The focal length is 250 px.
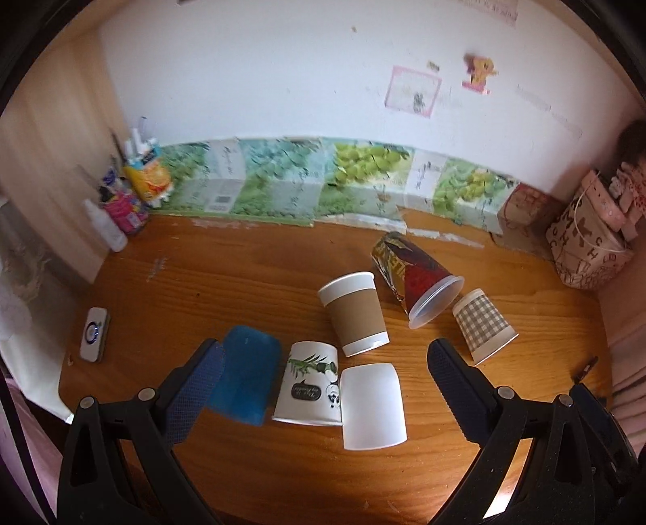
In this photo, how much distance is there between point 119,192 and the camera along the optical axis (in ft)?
1.048

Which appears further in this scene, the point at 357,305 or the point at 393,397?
the point at 357,305

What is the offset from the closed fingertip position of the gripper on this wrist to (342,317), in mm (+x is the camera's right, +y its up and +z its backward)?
(21, -17, -136)

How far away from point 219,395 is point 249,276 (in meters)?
0.181

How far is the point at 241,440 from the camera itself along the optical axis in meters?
0.231

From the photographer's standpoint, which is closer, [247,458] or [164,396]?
[164,396]

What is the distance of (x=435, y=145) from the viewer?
334 millimetres

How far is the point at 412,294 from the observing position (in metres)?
0.264

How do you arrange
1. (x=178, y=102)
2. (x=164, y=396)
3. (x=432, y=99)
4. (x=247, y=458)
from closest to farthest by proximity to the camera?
(x=164, y=396)
(x=247, y=458)
(x=432, y=99)
(x=178, y=102)

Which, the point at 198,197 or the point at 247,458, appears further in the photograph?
the point at 198,197

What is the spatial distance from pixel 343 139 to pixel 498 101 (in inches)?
10.30

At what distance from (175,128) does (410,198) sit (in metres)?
0.469

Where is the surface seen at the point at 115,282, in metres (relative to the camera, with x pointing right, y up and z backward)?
(-0.384, -0.023, -0.338)

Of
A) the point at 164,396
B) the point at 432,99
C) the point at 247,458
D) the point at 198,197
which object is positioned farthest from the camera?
the point at 198,197

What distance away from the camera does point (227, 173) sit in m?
0.448

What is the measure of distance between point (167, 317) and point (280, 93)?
374 millimetres

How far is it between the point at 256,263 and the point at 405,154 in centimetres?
29.5

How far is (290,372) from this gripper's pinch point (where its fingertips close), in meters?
0.124

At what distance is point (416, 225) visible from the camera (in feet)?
1.306

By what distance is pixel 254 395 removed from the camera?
0.223 meters

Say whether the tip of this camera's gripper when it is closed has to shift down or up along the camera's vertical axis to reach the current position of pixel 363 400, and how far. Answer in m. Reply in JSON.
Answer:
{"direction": "down", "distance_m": 0.093}

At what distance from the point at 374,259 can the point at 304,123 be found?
239 mm

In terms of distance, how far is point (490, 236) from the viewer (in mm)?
389

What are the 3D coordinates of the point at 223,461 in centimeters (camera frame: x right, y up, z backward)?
(-12.0, -22.9, -21.4)

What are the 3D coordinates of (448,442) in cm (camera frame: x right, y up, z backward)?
(15.5, -21.4, -22.4)

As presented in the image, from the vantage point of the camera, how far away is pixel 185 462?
8.11 inches

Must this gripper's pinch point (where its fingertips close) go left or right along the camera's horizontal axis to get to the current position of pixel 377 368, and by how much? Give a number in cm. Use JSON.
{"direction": "right", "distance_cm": 5.5}
